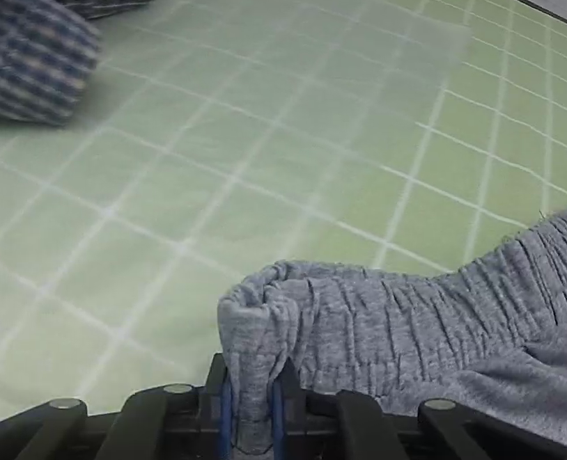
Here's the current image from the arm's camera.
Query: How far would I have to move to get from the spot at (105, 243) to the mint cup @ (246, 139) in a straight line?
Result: I can't see the mint cup here.
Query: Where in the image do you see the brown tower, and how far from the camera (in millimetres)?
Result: The camera can't see the brown tower from here.
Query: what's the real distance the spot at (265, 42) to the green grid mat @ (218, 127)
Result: 90 mm
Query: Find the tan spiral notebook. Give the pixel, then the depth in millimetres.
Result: I don't see a tan spiral notebook.
